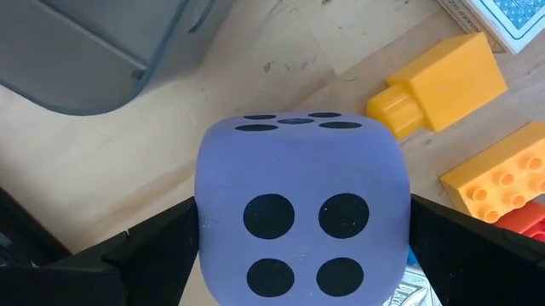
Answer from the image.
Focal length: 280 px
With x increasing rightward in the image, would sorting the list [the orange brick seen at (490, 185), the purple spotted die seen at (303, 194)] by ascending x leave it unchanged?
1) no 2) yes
1
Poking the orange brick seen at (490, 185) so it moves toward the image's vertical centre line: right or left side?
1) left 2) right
2
